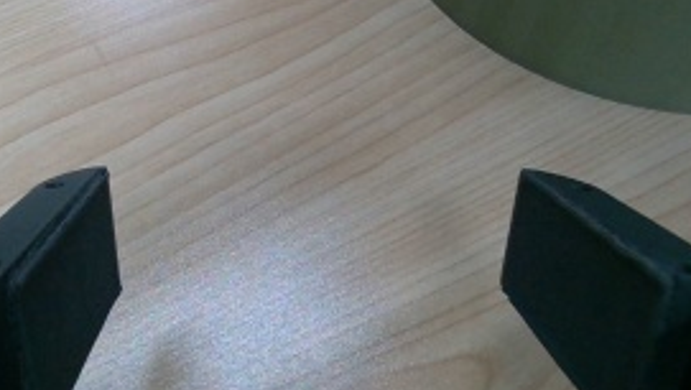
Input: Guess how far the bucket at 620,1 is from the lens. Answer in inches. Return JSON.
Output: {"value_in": 5.8}
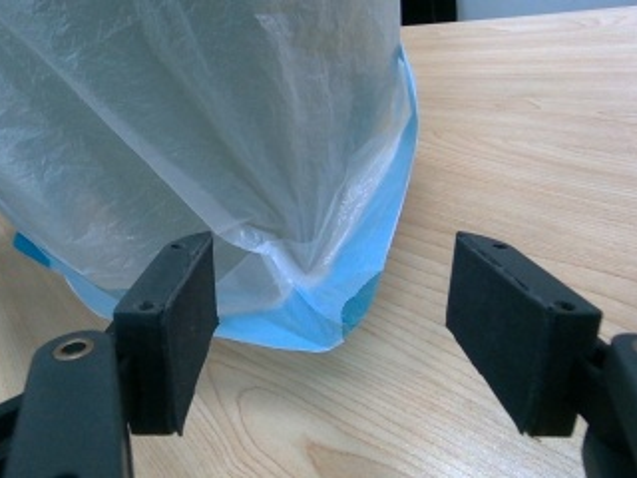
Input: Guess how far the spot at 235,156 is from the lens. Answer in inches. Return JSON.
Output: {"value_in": 6.4}
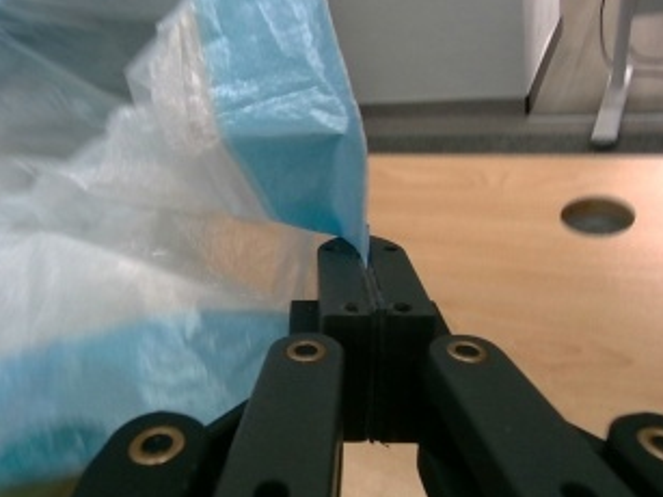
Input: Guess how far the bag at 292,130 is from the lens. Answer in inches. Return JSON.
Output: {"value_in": 4.3}
